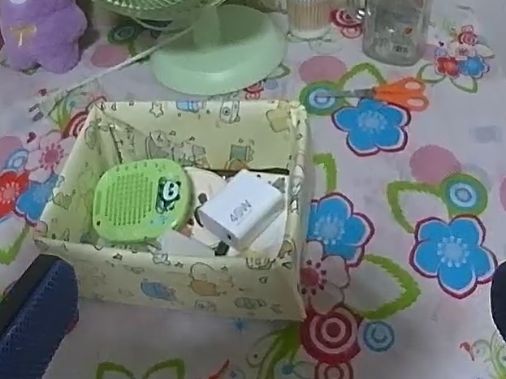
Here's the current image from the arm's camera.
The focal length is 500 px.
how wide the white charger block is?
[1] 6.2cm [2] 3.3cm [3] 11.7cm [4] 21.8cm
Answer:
[1]
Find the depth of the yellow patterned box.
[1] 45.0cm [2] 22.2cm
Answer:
[1]
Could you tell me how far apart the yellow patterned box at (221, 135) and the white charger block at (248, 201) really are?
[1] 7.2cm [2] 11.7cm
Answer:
[1]
